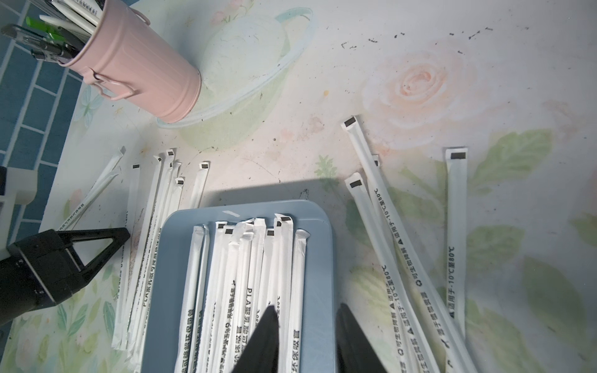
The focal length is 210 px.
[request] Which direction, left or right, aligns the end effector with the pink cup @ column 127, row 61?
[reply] left
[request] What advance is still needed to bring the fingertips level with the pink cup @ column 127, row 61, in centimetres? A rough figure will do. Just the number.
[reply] 21
